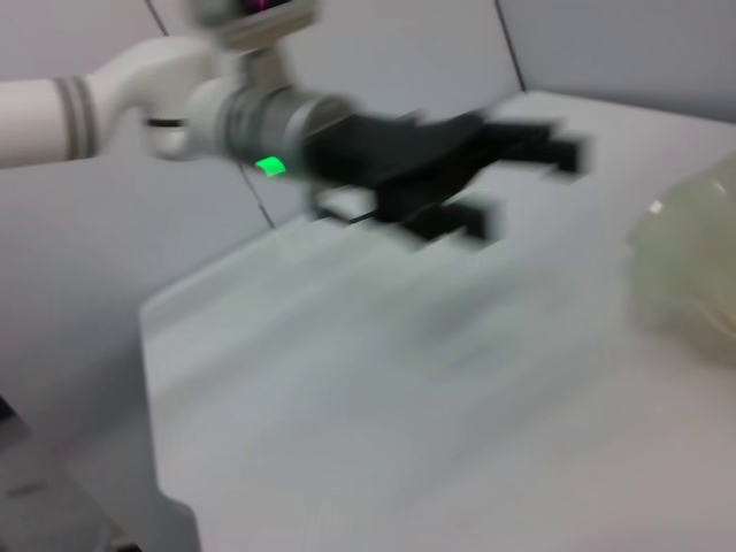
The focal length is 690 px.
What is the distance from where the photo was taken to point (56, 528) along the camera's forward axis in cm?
156.5

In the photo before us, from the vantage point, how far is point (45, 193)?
80.0cm

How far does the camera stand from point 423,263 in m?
0.663

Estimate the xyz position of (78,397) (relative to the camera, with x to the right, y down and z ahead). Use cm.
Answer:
(-37.7, 15.2, 89.3)

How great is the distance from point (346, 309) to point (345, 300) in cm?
1.8

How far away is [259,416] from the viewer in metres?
0.559

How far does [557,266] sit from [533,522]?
0.249 meters

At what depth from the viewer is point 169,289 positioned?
2.873 feet

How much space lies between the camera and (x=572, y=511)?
368 mm

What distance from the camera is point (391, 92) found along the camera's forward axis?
3.021ft

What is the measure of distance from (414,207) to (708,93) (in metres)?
0.448

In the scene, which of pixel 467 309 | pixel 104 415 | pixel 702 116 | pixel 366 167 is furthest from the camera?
pixel 104 415

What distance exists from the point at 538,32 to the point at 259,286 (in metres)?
0.488

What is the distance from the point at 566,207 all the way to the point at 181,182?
465 millimetres

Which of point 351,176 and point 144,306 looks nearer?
point 351,176

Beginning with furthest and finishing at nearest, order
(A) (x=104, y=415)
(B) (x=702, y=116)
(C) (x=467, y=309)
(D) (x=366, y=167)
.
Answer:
(A) (x=104, y=415), (B) (x=702, y=116), (C) (x=467, y=309), (D) (x=366, y=167)

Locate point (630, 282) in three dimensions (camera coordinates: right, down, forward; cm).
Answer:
(18.6, 0.3, 51.0)

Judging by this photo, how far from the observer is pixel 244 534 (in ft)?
1.486

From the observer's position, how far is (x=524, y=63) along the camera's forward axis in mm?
965

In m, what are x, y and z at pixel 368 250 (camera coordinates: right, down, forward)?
(-0.008, -0.029, 0.737)

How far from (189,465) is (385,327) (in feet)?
0.629

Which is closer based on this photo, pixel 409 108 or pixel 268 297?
pixel 268 297

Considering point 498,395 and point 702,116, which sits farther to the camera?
point 702,116
